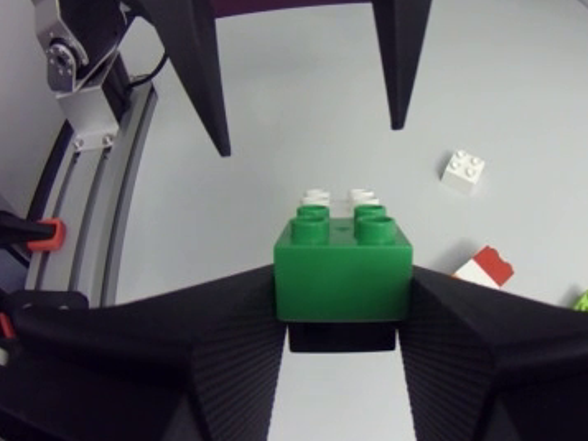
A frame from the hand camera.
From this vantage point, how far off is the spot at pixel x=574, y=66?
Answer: 42.8 cm
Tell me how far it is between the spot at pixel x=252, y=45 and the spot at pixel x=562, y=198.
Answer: 43.9 cm
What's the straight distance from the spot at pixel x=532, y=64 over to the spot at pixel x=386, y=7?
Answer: 45.2 cm
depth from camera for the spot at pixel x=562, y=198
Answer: 30.7 cm
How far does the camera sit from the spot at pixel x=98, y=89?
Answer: 30.7 cm
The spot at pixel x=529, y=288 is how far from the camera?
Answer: 26.4 cm
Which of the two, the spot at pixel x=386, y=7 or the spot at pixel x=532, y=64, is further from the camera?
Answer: The spot at pixel x=532, y=64
